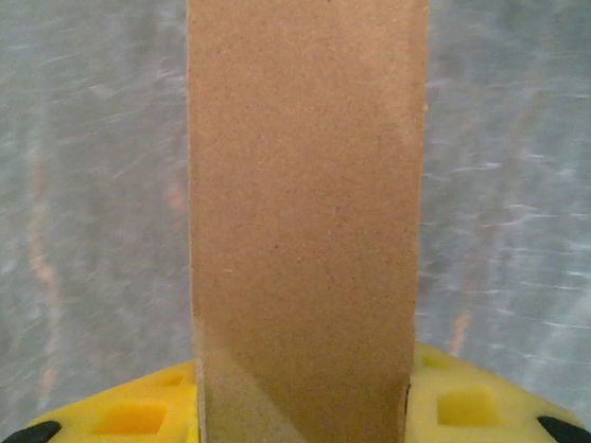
Is the box seen at x=307, y=205 more distant from the camera than 100 millimeters? No.
Is the spot at x=233, y=430 more distant from the camera than 40 millimeters? Yes.
Is the spot at x=3, y=268 more distant from the camera than 100 millimeters? Yes.
